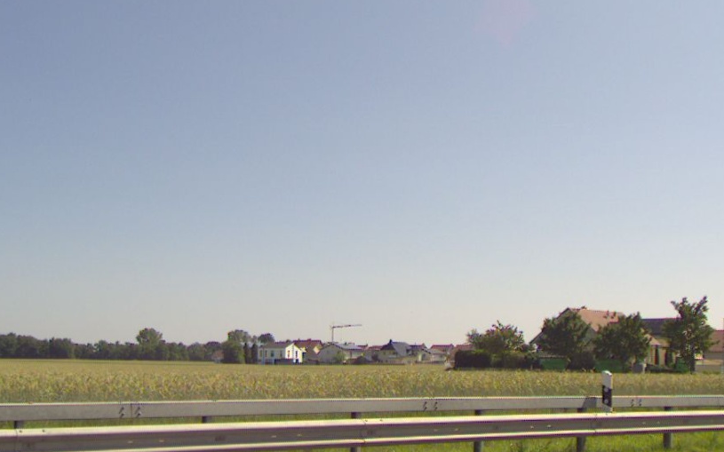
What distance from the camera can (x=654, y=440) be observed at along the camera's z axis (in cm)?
1344

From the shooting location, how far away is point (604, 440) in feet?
45.9

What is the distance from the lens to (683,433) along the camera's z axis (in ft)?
50.8

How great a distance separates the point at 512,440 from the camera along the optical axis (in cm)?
1217

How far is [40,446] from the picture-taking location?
7.50 metres

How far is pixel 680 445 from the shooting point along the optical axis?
13.4 m

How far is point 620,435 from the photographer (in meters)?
14.8

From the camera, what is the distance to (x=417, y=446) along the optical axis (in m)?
11.3

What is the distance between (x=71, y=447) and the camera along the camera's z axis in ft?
25.2
